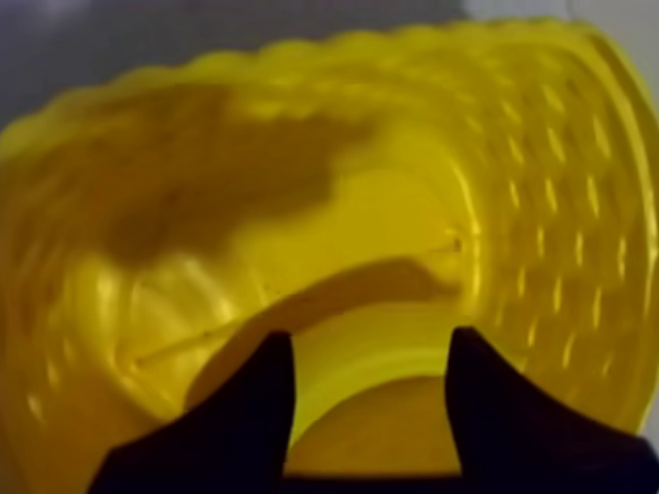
<question>What is the true 3D distance from the yellow basket seen at [579, 263] to the spot at [83, 78]?</question>
<answer>About 22.0 cm, straight-line.</answer>
<question>ok so the spot at [83, 78] and the spot at [363, 185], which one is further away from the camera in this shot</question>
<answer>My answer is the spot at [363, 185].</answer>
<question>what depth is the yellow basket seen at [579, 263] at</question>
<answer>19.8 cm from the camera.</answer>
<question>From this vantage point, how far off is the spot at [113, 222]?</question>
<answer>18.5 cm, roughly.</answer>
<question>What's the depth to the spot at [570, 218]?</question>
<answer>The depth is 19.4 cm.</answer>
<question>Find the distance between the spot at [240, 258] and the camera.</question>
<answer>The spot at [240, 258] sits about 20.8 cm away.</answer>
<question>Tell me how far into the scene the spot at [53, 37] sits, measured from the camera.</question>
<answer>The spot at [53, 37] sits about 17.2 cm away.</answer>
